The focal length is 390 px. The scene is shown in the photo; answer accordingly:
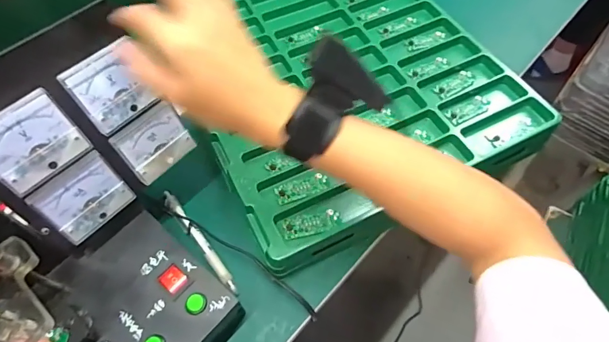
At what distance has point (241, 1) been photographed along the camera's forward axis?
561 millimetres

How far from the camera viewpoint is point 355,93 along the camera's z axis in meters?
0.283

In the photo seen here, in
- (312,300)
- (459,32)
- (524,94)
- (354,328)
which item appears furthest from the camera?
(354,328)

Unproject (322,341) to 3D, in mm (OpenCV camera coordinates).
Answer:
(49, 478, 1088)

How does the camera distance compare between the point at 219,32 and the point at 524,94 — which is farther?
the point at 524,94

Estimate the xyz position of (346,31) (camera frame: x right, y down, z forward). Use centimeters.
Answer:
(5.9, -19.5, 54.0)

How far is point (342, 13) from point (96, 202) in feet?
1.351

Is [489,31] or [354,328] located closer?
[489,31]

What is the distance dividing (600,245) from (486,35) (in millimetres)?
377

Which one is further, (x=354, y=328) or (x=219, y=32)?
(x=354, y=328)

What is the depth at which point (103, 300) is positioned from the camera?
342 mm

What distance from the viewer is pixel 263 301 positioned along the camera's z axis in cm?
38.7

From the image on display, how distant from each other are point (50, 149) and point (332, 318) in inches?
37.45

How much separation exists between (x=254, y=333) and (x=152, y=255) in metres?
0.123

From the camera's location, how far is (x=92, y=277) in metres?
0.353

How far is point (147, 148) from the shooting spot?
36.3cm

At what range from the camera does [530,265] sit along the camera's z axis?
0.254 m

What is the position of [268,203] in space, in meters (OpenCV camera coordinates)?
(-0.037, 0.033, 0.397)

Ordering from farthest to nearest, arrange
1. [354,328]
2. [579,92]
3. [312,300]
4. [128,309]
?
[354,328] → [579,92] → [312,300] → [128,309]

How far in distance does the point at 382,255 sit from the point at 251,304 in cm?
74.8

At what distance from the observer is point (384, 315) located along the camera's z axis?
1.050 metres

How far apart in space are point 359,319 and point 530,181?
73.2 centimetres

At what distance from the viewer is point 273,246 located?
371 millimetres
